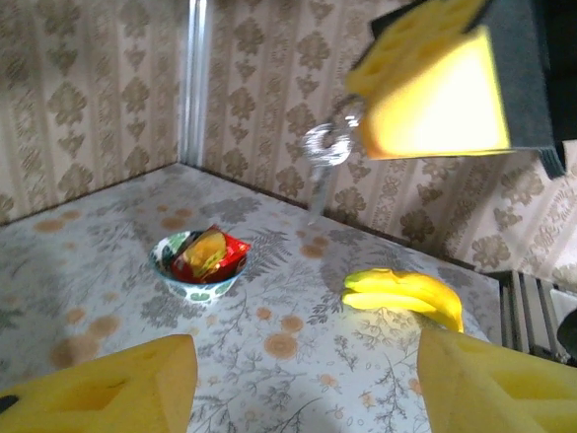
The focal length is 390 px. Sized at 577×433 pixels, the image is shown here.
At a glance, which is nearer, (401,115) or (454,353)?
(454,353)

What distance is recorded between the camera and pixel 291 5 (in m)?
0.702

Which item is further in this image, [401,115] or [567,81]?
[567,81]

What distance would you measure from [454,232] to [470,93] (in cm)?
67.3

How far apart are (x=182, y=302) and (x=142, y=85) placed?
1.508 feet

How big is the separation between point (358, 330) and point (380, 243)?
0.245m

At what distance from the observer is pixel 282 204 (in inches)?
30.99

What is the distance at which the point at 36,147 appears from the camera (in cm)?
59.5

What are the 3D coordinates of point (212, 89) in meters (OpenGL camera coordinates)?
(-0.167, 0.280, -0.844)

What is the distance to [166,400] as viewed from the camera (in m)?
0.078

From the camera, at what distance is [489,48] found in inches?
3.93

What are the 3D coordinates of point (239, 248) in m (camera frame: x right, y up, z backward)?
(-0.064, -0.041, -0.507)

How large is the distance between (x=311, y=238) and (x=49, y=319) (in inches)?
15.95

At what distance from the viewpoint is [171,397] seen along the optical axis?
0.263 ft

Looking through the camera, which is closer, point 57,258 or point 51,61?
point 57,258

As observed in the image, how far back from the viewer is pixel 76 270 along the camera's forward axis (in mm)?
515

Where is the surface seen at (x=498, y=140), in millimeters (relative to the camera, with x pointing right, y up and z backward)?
(60, 22, -106)

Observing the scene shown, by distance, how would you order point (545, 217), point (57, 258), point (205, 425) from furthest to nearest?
point (545, 217), point (57, 258), point (205, 425)

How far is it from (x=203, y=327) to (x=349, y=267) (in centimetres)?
26.2

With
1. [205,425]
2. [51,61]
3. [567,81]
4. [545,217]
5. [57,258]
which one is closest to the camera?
[567,81]

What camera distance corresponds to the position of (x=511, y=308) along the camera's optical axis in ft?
1.958

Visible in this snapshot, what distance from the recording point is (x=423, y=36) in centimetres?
11.7

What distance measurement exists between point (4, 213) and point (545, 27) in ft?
2.272
